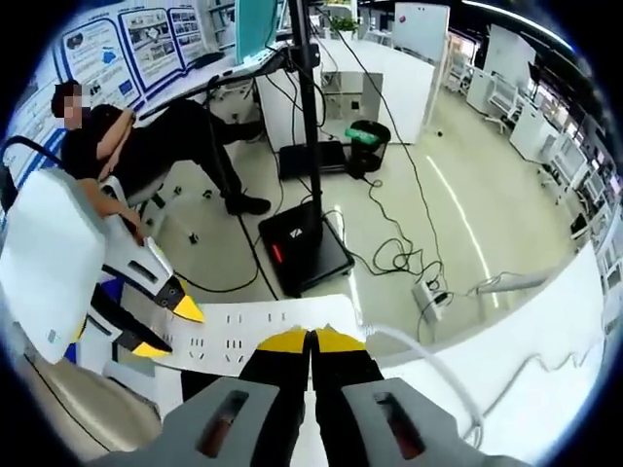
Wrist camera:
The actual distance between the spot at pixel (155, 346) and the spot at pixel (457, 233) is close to 54.6 in.
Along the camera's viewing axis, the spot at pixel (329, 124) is 64.4 in out.
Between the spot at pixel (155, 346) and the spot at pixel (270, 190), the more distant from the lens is the spot at pixel (270, 190).
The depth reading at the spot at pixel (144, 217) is 50.9 in.
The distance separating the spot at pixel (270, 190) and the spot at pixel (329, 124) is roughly 35.0 in.
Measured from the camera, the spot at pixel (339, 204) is 47.2 in away.
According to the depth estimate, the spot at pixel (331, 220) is 44.9 in from the camera.
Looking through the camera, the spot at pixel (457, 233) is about 40.7 in away.
